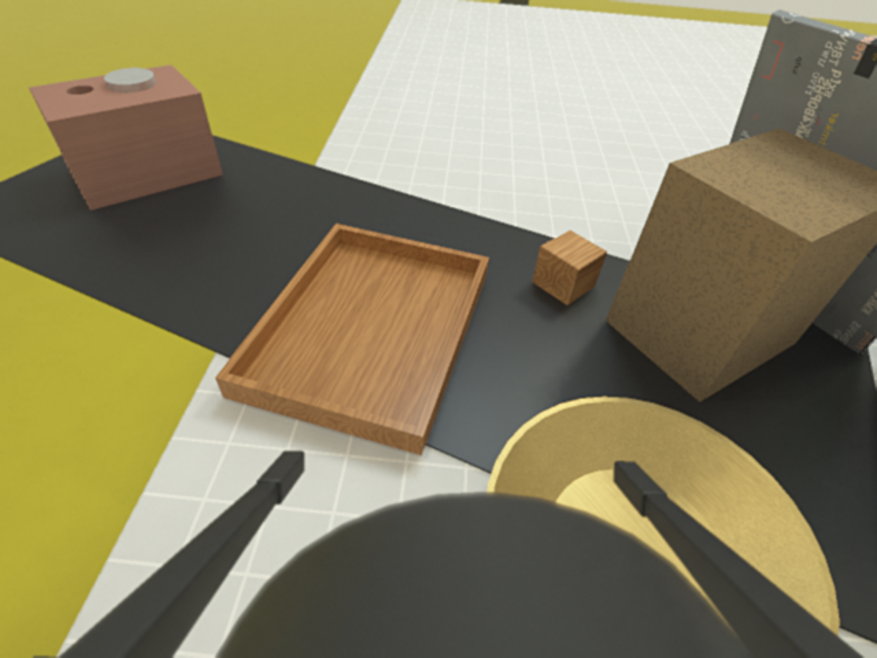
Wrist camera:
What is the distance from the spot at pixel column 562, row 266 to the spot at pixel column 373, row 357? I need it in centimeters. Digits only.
14.2

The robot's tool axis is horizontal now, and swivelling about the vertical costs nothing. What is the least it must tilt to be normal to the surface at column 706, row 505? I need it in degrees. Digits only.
62

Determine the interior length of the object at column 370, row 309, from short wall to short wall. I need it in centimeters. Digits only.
14.7

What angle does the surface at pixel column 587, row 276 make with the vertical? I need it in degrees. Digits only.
0

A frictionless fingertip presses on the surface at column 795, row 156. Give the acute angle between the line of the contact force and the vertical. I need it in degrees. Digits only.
0

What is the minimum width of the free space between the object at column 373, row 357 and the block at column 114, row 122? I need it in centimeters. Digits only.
14.9

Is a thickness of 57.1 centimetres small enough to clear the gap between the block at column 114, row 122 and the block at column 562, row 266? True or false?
false

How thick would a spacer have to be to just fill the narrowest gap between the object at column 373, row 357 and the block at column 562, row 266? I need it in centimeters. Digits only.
3.4

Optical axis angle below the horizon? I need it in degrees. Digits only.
45

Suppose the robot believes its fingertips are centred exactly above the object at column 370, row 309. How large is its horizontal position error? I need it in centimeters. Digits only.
15.4

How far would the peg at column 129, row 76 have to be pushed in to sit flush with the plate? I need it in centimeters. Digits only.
0.6

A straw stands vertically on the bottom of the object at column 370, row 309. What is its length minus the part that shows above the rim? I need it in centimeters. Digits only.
1.3

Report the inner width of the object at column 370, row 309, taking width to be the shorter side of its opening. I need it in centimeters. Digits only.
10.8

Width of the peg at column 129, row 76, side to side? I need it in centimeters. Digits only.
3.5

